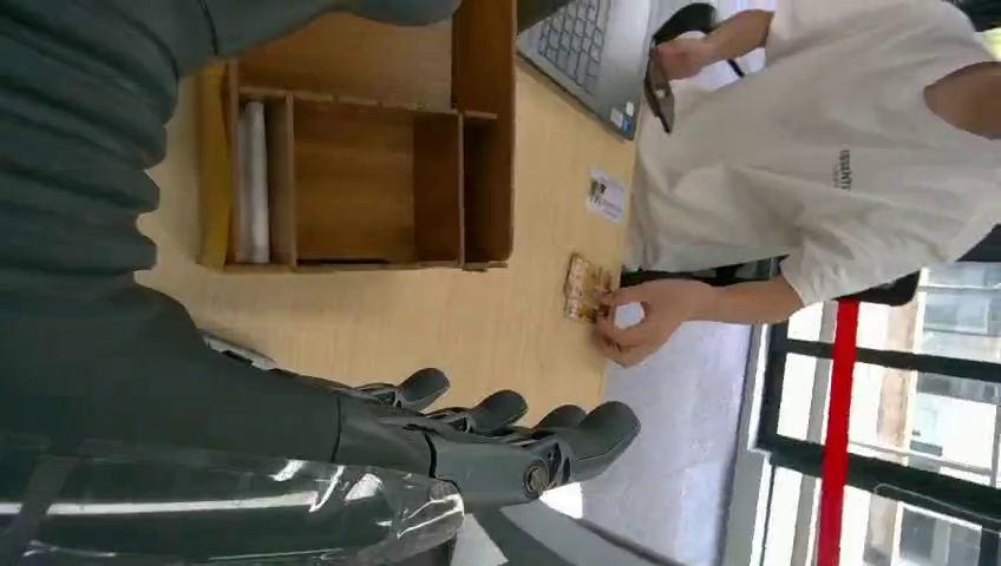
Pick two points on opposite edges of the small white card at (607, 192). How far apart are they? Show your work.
Real span ~ 5.3 cm
Endpoints: (603, 216), (610, 178)
Span in pixels = sqrt((610 - 603)**2 + (216 - 178)**2) = 39 px
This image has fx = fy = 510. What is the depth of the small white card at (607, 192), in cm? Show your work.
Depth = focal length * real span / span in pixels = 510 * 5.3 / 39 = 69.3 cm
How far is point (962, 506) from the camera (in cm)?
259.8
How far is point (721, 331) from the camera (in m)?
2.99
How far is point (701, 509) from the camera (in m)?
2.89
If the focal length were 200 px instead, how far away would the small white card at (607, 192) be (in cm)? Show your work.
Depth = focal length * real span / span in pixels = 200 * 5.3 / 39 = 27.2 cm
